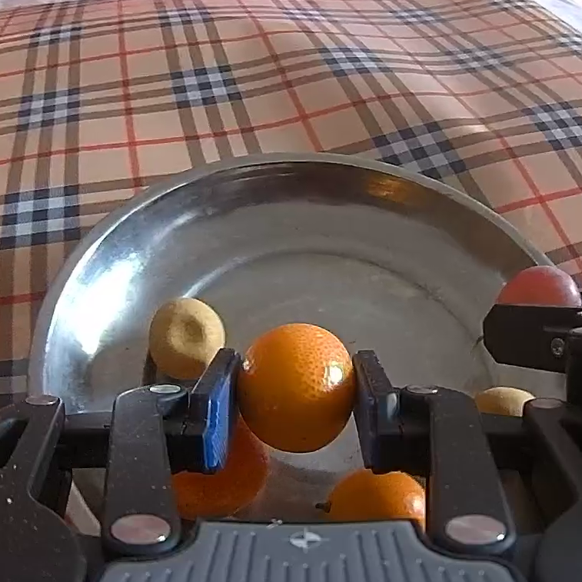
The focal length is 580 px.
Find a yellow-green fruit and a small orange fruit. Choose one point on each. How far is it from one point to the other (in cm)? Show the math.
Yellow-green fruit: at (187, 330), depth ≈ 19.3 cm
Small orange fruit: at (366, 497), depth ≈ 15.0 cm
Difference across the image ≈ 7.2 cm
Depth difference = 19.3 − 15.0 = 4.3 cm
Straight-line distance = √(difference across the image² + depth difference²) = √(7.2² + 4.3²) = 8.4 cm
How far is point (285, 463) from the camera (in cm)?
18.4
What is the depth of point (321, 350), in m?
0.135
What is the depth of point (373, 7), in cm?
48.2
